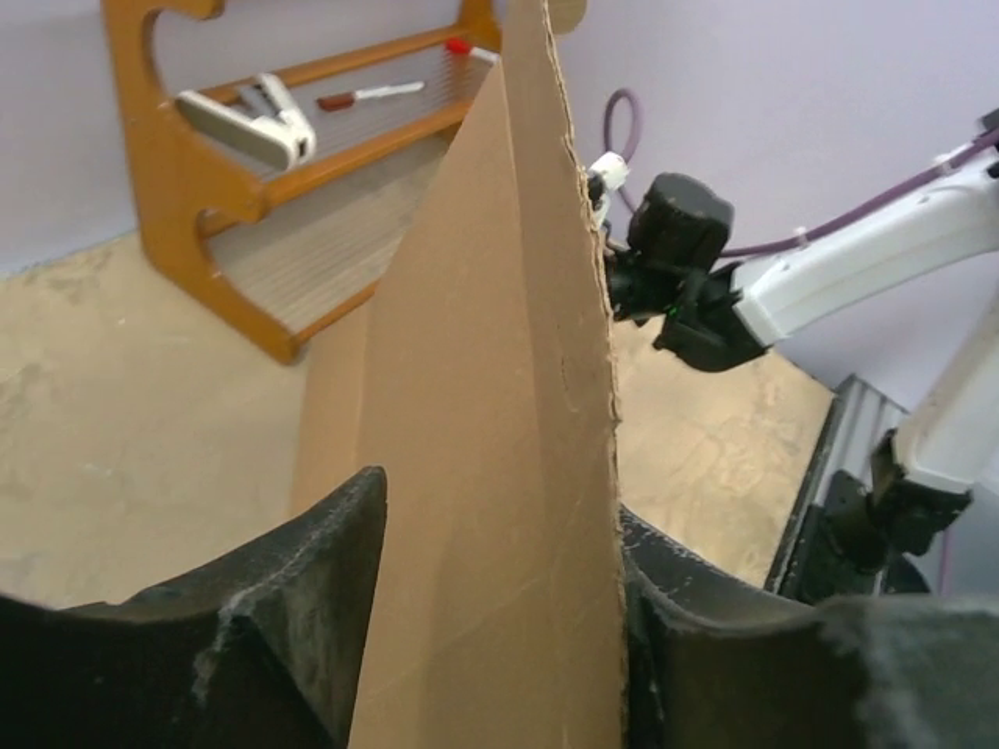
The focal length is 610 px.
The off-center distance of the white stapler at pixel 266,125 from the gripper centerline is 18.3 centimeters to the left.
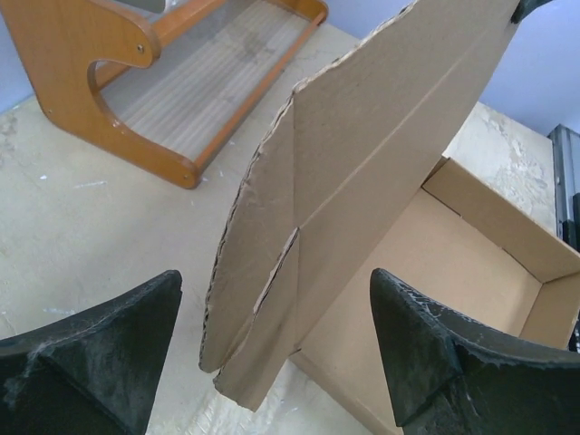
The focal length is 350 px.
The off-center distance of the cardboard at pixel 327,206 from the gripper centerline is 2.1 centimeters to the right.
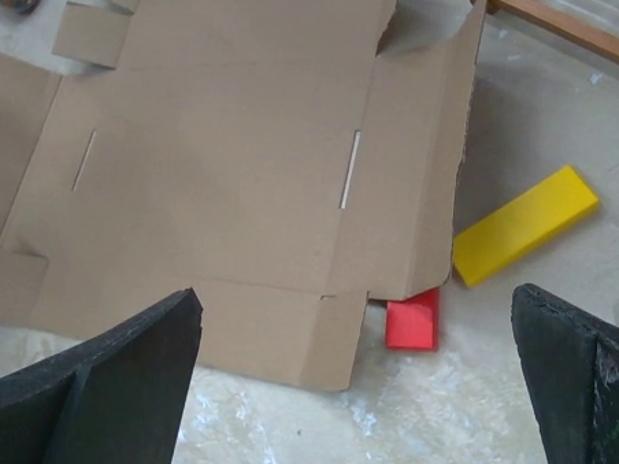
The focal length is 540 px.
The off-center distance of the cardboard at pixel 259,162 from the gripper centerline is 6.9 centimeters to the left.
